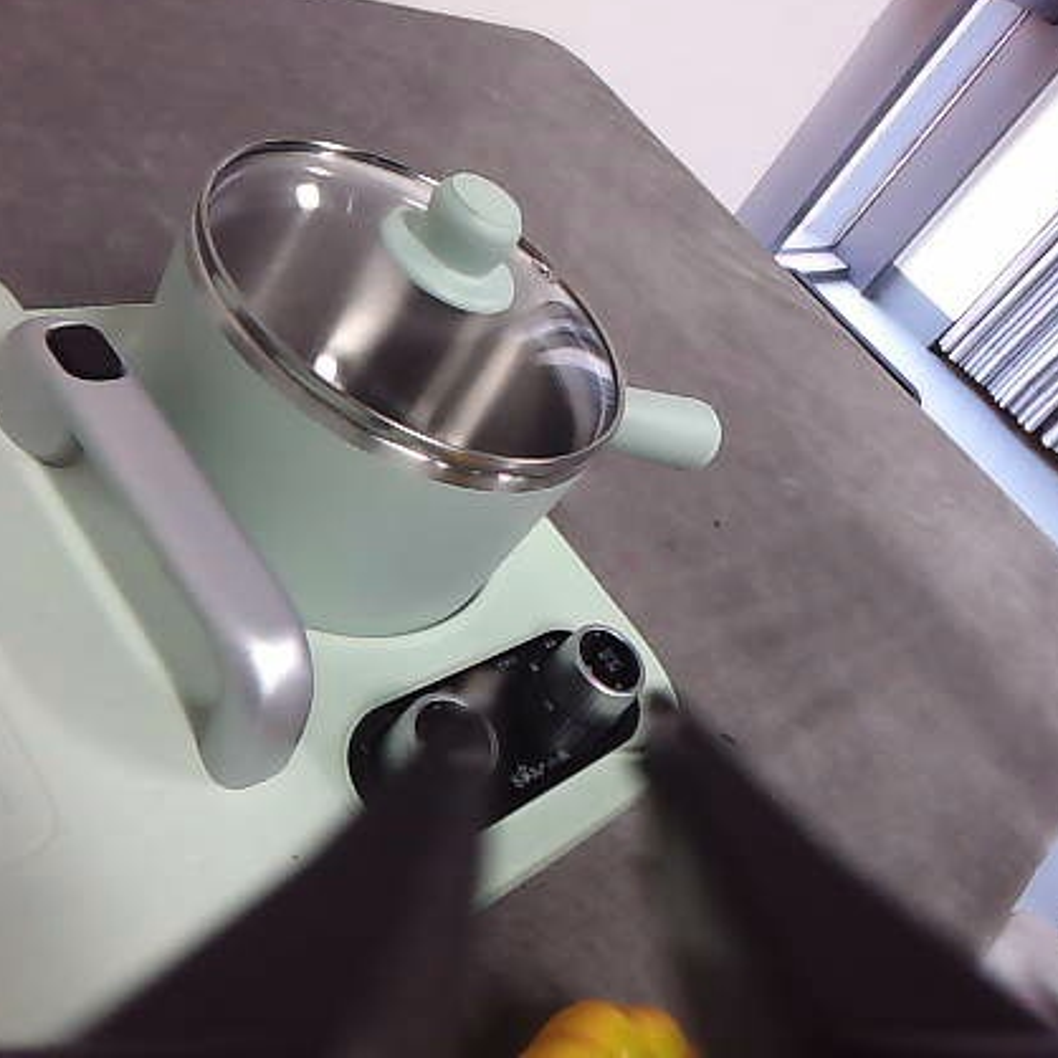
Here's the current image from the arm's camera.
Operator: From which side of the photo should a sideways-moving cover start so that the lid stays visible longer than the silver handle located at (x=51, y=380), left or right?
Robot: left
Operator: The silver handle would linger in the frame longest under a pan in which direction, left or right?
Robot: left
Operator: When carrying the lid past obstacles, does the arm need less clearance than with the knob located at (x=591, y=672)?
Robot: no
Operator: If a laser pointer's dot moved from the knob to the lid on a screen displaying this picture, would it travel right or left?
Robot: left
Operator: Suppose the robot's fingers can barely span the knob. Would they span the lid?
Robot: no
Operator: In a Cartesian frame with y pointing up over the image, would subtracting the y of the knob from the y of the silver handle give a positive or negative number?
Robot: positive
